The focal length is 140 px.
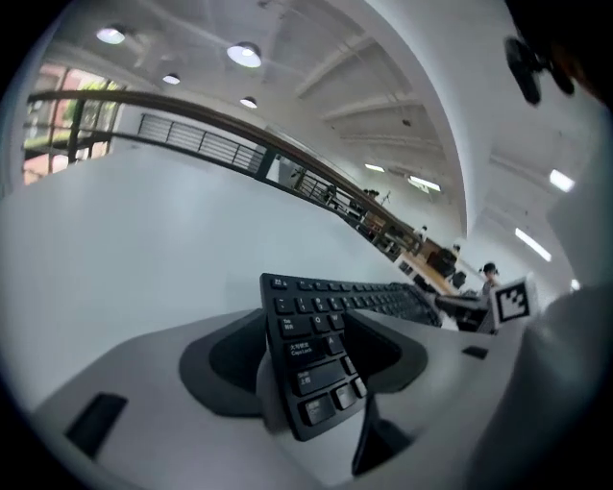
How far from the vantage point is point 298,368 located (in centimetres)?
7.3

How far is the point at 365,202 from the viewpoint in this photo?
1034 millimetres

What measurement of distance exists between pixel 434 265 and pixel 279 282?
2.594 metres

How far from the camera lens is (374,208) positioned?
1112 mm

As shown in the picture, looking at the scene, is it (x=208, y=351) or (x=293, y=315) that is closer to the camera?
(x=208, y=351)

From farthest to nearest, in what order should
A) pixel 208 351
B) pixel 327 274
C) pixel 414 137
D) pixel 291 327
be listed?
1. pixel 414 137
2. pixel 327 274
3. pixel 291 327
4. pixel 208 351

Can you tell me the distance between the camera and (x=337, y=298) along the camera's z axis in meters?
0.126

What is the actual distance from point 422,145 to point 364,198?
377.7 centimetres

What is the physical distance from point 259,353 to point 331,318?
5.9 centimetres

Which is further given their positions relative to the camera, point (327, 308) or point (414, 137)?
point (414, 137)

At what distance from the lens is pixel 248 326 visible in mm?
67

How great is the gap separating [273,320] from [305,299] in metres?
0.030

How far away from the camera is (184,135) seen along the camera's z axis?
296.9 centimetres

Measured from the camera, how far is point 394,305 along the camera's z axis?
15.1 cm

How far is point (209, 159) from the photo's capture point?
0.574 m

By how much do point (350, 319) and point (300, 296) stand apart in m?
0.045

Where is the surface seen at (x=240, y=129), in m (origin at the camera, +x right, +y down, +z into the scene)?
(-0.301, -0.532, 0.518)

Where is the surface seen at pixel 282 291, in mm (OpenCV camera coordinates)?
(-18, 37, 110)

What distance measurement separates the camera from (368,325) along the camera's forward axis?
0.068 metres

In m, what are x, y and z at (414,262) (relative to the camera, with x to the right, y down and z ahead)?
(0.993, 0.168, 1.152)

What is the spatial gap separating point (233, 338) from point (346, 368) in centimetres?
8.3

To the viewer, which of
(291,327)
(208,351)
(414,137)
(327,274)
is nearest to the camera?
(208,351)
